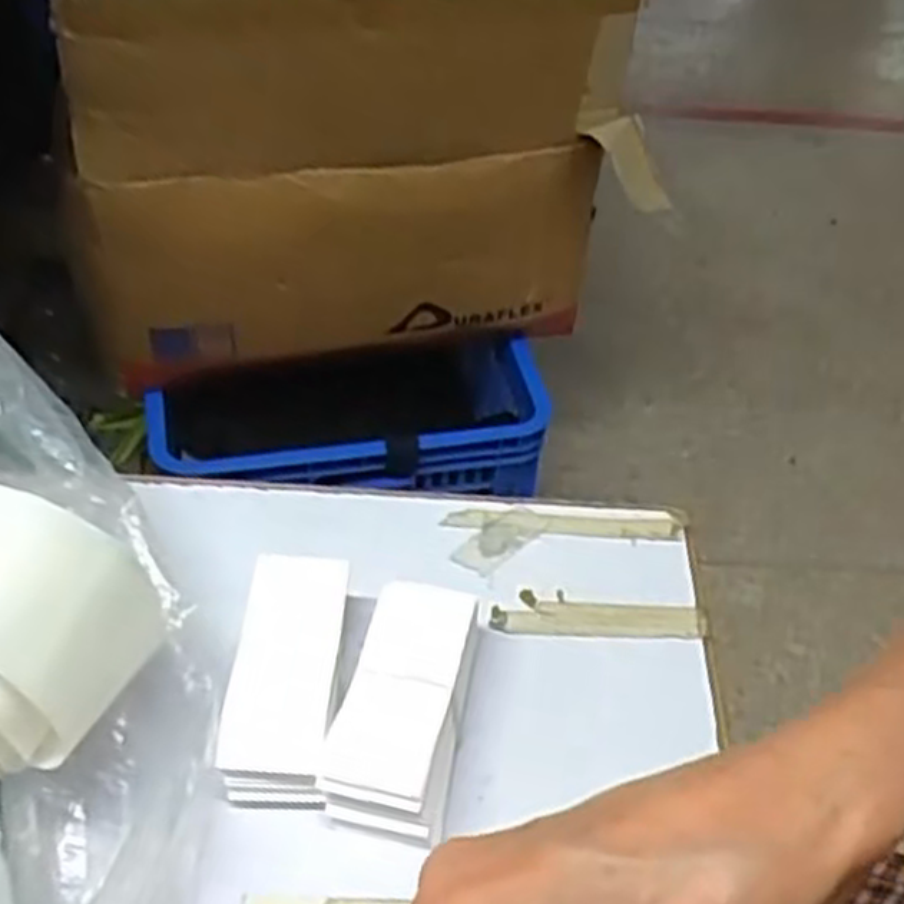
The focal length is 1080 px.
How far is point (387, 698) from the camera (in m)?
0.324
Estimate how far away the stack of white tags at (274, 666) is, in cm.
34.2
